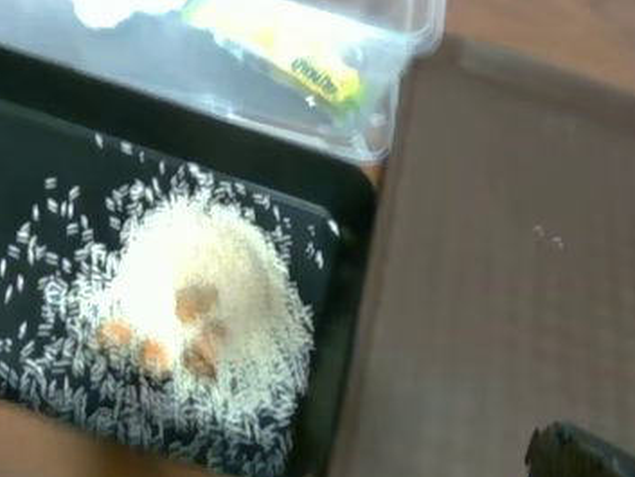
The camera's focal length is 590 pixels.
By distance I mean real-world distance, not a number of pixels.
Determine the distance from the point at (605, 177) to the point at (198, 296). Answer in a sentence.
I get 31.7 centimeters.
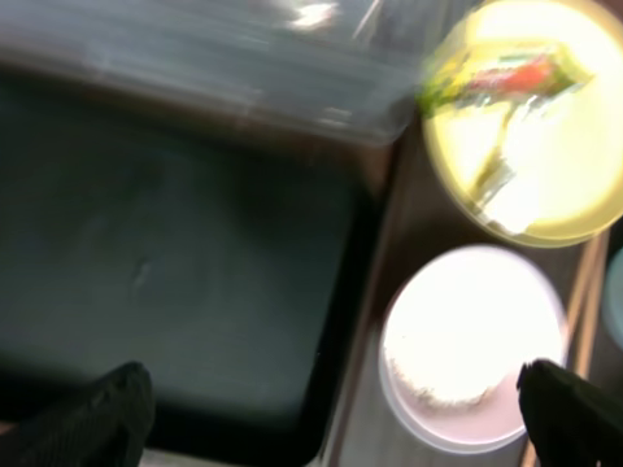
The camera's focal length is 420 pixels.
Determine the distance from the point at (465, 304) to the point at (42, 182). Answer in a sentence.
I get 28.9 centimeters.
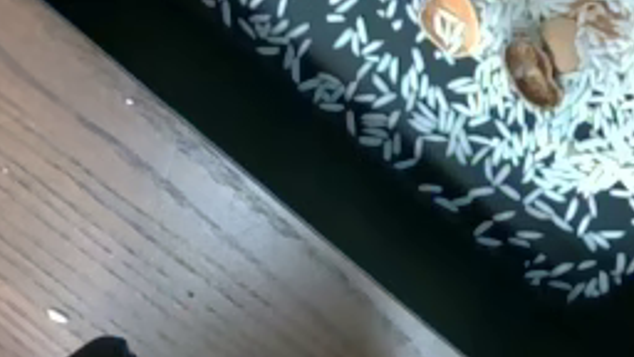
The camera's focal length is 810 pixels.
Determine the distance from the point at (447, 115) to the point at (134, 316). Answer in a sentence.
I get 11.4 centimeters.
